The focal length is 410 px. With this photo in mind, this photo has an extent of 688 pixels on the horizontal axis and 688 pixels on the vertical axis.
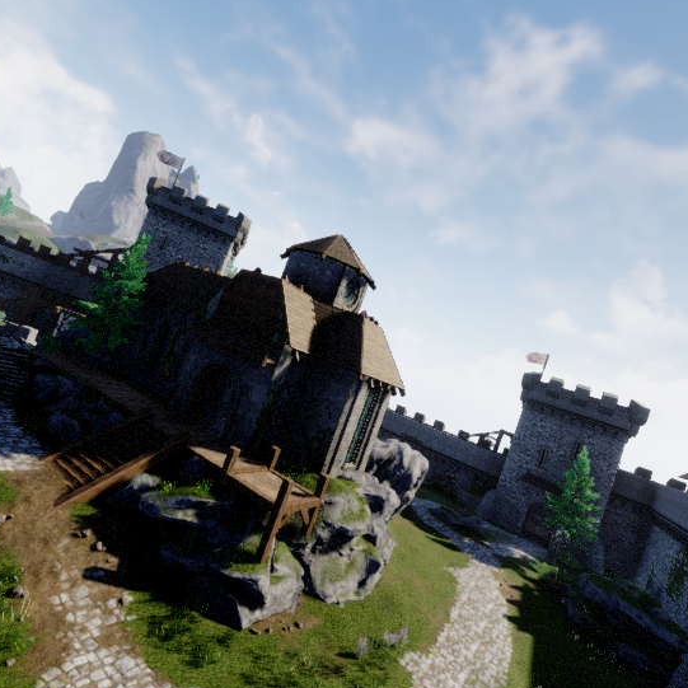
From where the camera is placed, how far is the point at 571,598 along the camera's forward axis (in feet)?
93.9

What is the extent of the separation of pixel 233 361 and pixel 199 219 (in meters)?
31.1

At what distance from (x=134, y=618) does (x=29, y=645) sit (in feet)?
9.25

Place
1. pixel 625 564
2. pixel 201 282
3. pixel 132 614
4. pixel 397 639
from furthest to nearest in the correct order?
pixel 625 564 > pixel 201 282 > pixel 397 639 > pixel 132 614

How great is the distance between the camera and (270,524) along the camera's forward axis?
1550 centimetres

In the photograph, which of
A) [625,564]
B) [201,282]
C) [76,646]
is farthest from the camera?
[625,564]

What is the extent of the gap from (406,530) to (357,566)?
465 inches

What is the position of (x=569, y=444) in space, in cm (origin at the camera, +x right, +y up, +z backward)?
(2407, -1077, -4463)

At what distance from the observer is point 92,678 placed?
10471 millimetres

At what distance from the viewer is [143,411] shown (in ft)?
64.9

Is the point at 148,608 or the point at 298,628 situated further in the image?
the point at 298,628

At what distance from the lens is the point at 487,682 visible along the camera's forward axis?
1689cm

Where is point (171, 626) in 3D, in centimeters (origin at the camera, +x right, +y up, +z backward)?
(-549, -892, -1282)

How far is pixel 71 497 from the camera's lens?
578 inches

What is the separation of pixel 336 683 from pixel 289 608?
10.8 feet

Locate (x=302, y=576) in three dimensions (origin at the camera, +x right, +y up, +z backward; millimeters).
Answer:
(-1854, -10091, -17753)

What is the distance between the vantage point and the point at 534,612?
2588 cm

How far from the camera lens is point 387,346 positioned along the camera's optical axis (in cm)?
2642

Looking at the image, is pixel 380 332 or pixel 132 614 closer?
pixel 132 614

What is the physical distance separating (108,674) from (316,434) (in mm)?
12695

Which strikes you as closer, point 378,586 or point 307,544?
point 307,544

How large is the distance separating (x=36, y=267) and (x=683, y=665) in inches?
2408

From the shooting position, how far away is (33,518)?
13.6 meters
